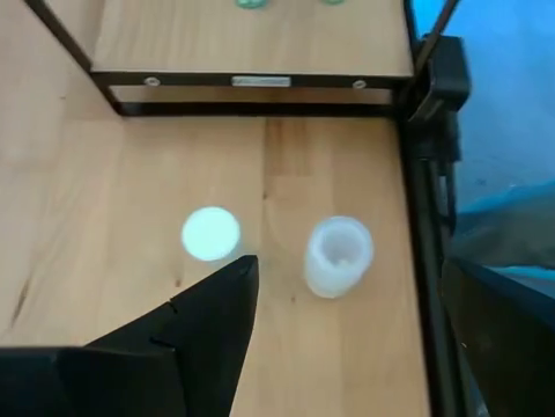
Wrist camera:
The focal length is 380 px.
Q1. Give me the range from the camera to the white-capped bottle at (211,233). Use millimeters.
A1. About 180 millimeters.

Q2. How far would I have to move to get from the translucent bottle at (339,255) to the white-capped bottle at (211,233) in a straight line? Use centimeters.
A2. It comes to 6 centimeters.

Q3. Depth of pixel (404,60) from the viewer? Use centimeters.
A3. Roughly 24 centimeters.

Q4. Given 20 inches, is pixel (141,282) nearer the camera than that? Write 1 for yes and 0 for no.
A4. 1

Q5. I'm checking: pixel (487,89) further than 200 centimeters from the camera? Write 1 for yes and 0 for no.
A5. 0

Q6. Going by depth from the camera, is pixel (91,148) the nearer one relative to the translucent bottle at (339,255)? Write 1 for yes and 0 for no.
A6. 0

